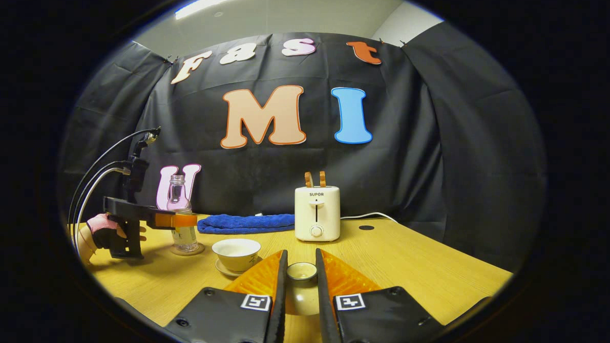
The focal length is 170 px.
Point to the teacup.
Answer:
[236,252]

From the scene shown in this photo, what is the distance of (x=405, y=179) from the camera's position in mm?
602

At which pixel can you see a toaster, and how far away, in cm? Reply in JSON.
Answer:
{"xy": [316, 212], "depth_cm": 42.2}

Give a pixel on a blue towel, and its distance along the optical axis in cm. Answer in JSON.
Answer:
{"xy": [247, 223], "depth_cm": 51.4}

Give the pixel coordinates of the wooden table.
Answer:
(436,279)

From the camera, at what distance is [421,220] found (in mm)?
565

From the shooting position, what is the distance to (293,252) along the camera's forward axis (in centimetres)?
35.5

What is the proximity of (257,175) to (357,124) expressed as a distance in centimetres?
51.6

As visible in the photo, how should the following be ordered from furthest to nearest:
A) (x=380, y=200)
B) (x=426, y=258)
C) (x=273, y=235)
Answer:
(x=380, y=200), (x=273, y=235), (x=426, y=258)

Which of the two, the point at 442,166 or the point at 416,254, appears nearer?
the point at 416,254

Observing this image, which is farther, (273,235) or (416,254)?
(273,235)

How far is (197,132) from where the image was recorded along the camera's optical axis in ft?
2.367

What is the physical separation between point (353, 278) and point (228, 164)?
2.476ft

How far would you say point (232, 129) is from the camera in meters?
0.707

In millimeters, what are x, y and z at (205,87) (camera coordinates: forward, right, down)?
(742, -596, -589)

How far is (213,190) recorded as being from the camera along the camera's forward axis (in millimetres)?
723

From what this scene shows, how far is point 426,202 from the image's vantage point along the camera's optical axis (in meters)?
0.558

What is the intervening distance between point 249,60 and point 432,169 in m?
1.199

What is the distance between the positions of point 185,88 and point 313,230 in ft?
4.021

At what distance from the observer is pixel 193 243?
0.290m

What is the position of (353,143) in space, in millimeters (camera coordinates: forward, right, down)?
(682, 208, -139)
